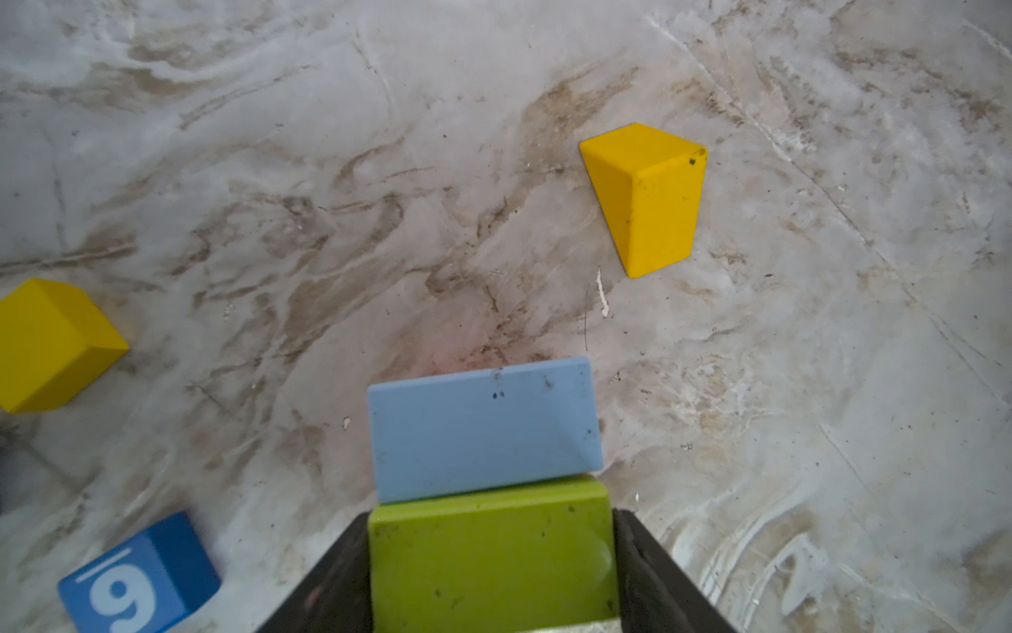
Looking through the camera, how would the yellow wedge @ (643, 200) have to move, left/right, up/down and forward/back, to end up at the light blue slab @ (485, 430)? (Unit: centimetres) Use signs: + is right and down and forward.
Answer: [-5.5, 6.8, -3.2]
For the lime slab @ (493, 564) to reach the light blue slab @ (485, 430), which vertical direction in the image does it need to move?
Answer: up
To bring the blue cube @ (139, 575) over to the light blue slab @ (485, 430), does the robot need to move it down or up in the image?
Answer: up
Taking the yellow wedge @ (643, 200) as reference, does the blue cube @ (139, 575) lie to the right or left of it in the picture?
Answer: left
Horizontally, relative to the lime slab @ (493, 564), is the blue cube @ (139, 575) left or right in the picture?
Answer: left
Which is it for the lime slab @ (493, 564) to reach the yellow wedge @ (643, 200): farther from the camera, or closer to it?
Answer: farther
